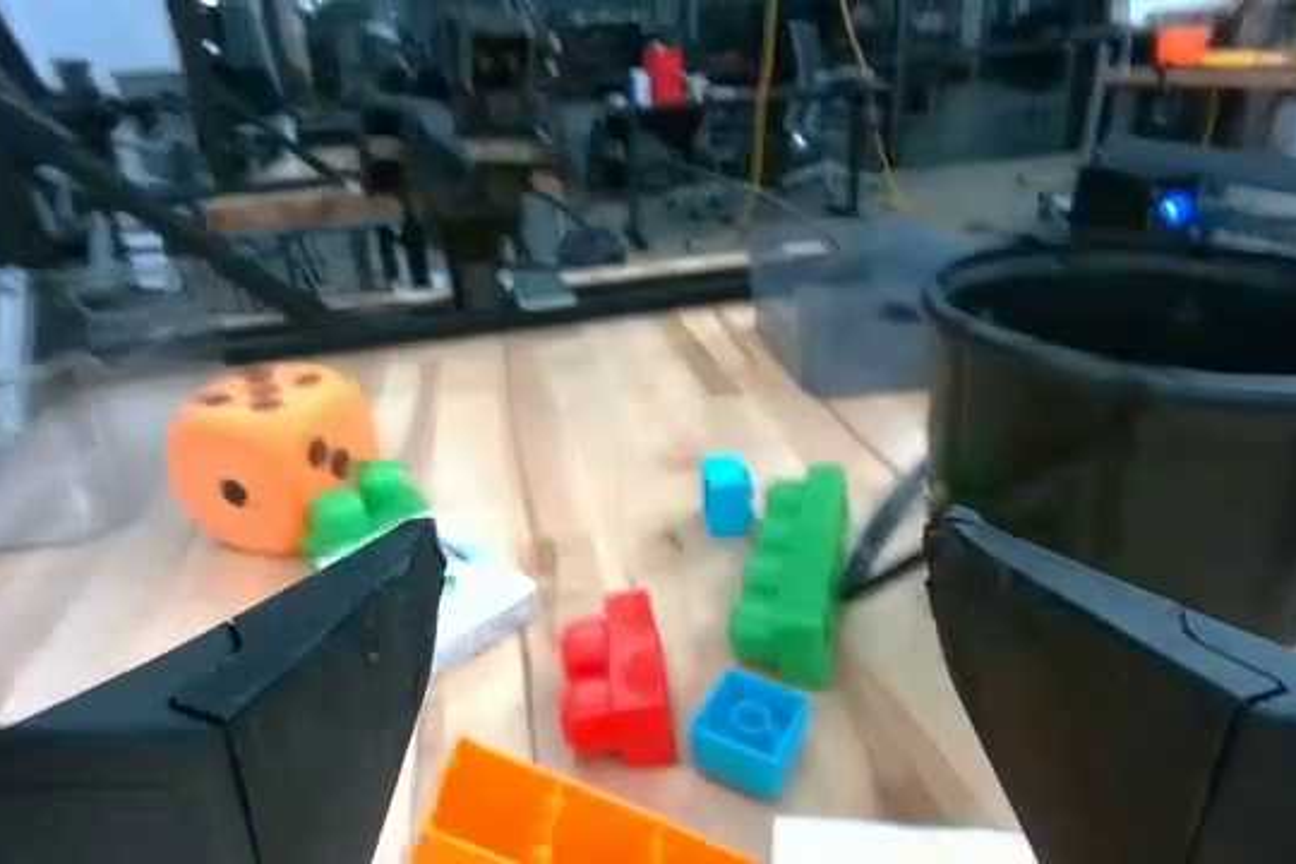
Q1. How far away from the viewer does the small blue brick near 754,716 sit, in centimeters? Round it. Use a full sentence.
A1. The range from the camera to the small blue brick near 754,716 is 27 cm.

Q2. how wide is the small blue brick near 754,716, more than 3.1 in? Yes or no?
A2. No

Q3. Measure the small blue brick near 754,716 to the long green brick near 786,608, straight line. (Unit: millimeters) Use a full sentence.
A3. The small blue brick near 754,716 and the long green brick near 786,608 sit about 47 mm from each other.

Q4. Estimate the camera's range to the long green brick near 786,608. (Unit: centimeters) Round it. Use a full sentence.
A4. The long green brick near 786,608 lies at roughly 31 cm from the camera.

